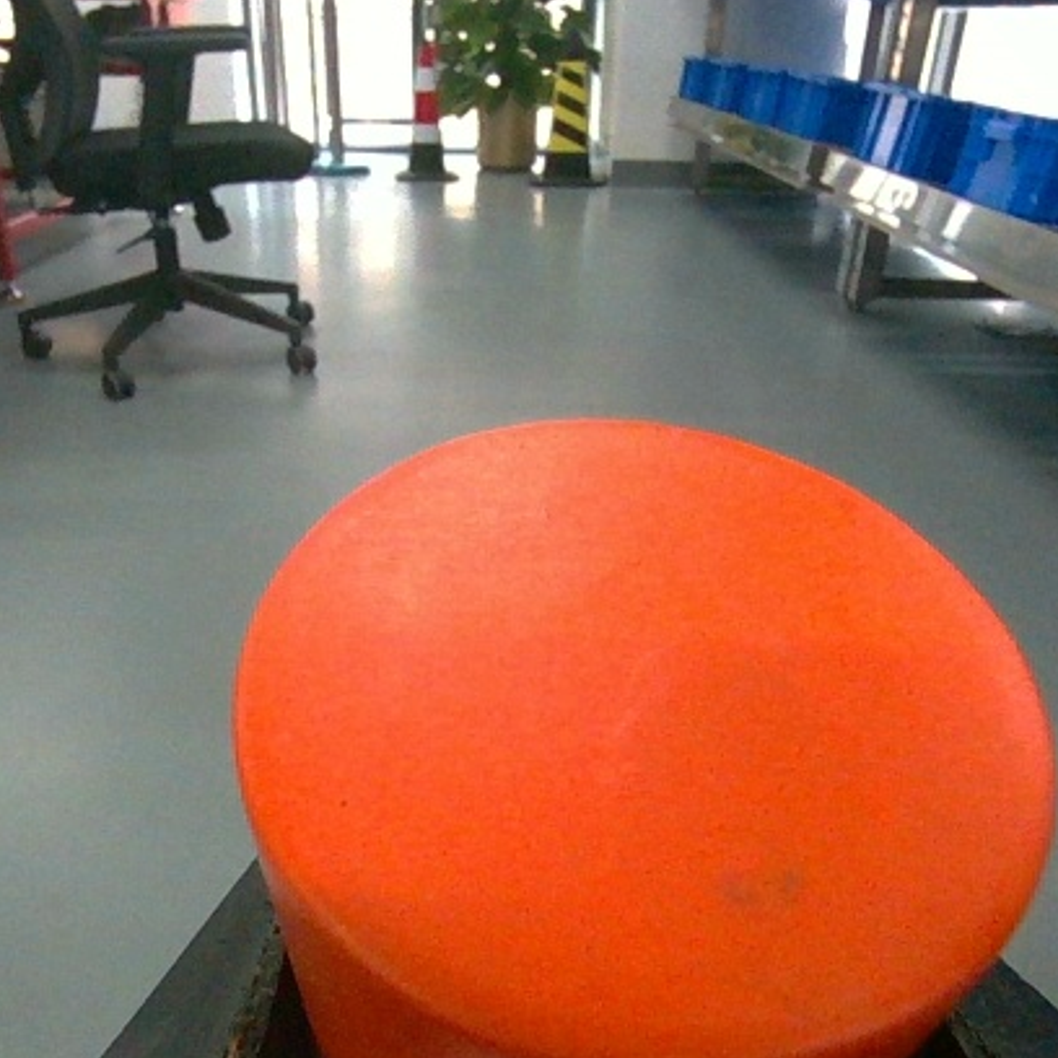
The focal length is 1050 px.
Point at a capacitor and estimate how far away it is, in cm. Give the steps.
Position in the image: (649, 794)
Edge pixels: (252, 827), (1054, 827)
Size in the image = 1054 - 252 = 802 px
True size: about 4.7 cm
Distance = focal length * true size / size in the image = 1050 * 4.7 / 802 = 6.2 cm
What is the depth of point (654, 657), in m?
0.06
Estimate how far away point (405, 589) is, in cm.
6.4
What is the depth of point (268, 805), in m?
0.06
